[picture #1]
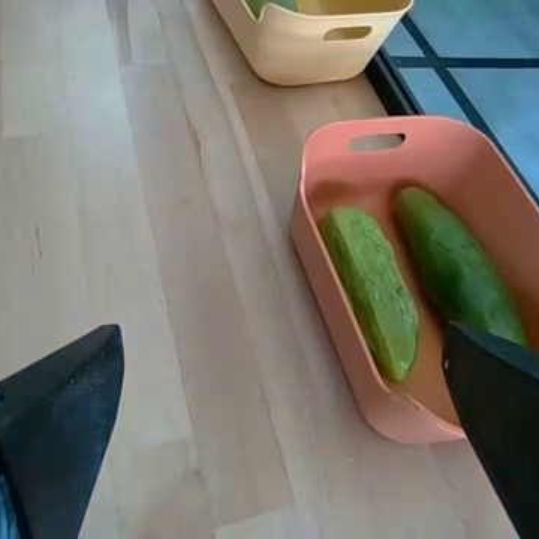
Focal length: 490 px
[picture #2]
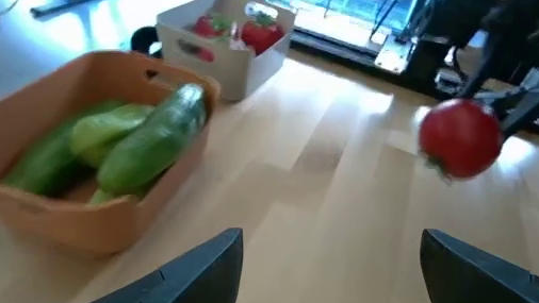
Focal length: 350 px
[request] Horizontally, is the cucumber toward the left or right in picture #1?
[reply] Right
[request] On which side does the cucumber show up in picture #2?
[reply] Left
